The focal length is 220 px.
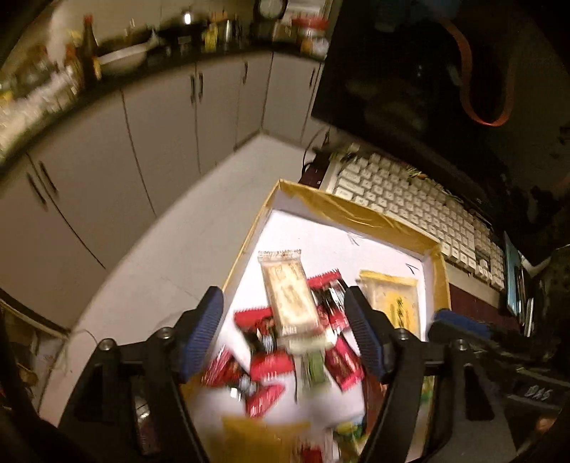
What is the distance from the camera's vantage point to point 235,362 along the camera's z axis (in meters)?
0.147

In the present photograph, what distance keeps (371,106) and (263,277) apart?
290 mm

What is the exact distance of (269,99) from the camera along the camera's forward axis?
1.376 metres

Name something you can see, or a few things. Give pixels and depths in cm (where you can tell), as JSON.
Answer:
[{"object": "shallow box", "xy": [342, 210], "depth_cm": 24.6}, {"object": "yellow cracker packet", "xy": [392, 299], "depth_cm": 19.8}, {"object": "pale cracker packet", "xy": [289, 296], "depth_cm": 18.5}, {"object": "white keyboard", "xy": [410, 199], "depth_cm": 28.8}, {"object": "dark monitor", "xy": [428, 71]}]

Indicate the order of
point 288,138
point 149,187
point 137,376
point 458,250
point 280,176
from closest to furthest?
point 137,376 → point 458,250 → point 149,187 → point 280,176 → point 288,138

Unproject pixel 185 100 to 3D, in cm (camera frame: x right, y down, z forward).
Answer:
(-42.7, -58.7, 75.6)

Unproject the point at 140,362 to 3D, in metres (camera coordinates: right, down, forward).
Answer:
(-0.055, 0.049, 0.061)

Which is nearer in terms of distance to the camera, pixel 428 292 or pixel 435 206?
pixel 428 292

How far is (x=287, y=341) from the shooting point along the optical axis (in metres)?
0.160

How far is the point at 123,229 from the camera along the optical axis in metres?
0.783

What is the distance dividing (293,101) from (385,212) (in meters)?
1.402

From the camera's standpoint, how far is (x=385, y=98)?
25.4 centimetres

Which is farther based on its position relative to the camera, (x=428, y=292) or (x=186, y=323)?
(x=428, y=292)

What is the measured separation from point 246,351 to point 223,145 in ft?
4.299

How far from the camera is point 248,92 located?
1152 mm

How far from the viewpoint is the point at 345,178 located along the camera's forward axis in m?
0.286

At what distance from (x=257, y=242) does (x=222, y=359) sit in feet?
0.390

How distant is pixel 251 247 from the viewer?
0.208 m
